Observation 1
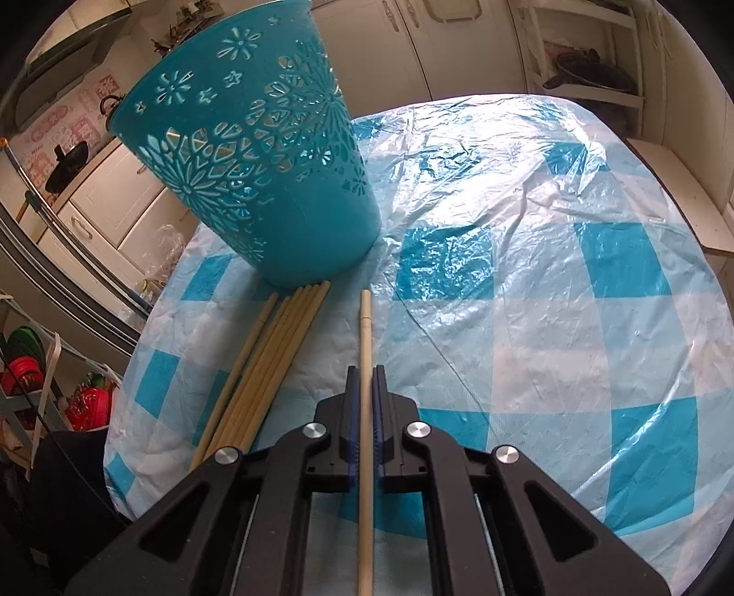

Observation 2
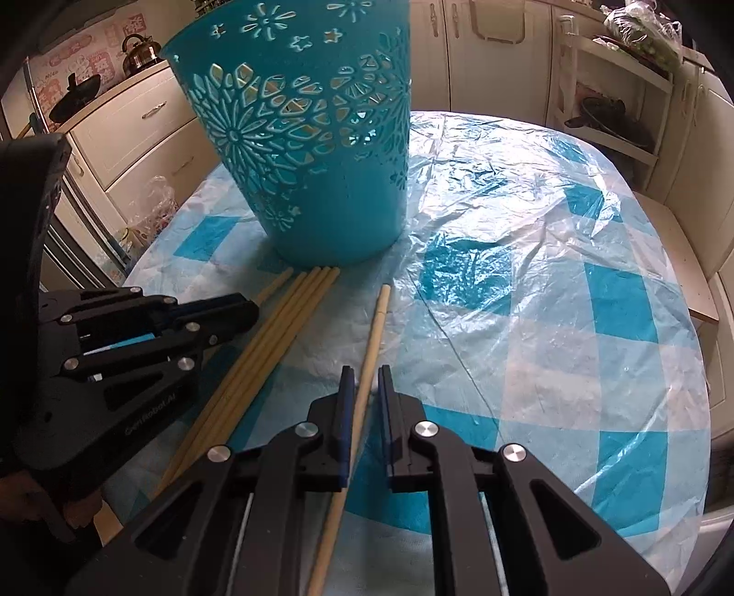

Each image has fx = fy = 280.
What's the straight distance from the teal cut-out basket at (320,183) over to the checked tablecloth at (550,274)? ~14.3cm
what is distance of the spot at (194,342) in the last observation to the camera ~10.9cm
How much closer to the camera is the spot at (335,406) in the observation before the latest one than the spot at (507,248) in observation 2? 7.1cm
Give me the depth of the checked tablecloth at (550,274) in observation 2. ~14.8cm
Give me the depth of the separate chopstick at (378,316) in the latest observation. ~14.7cm
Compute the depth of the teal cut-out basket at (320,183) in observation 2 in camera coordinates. ~12.2cm
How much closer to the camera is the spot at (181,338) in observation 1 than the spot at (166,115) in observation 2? 57.8cm
